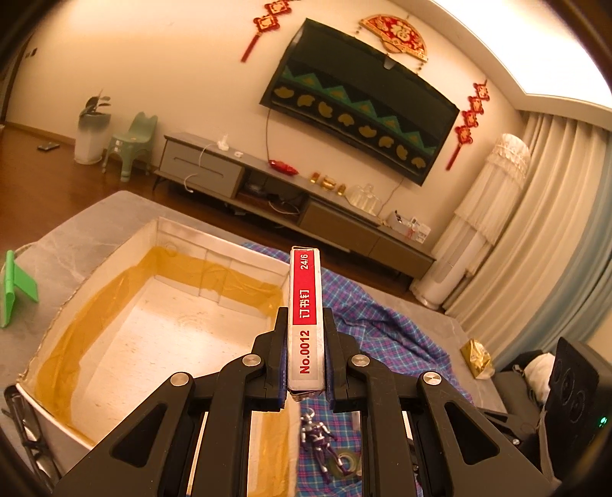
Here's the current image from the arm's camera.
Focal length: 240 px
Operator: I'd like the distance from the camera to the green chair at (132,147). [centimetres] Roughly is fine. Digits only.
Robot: 129
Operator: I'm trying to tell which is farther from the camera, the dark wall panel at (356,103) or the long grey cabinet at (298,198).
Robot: long grey cabinet
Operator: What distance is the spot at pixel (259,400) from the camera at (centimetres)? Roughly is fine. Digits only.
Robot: 7
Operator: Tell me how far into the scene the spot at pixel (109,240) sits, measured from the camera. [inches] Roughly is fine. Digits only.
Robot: 14
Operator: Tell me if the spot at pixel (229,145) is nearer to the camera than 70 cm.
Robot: Nope.
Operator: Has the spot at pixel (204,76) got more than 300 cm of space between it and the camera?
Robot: Nope.
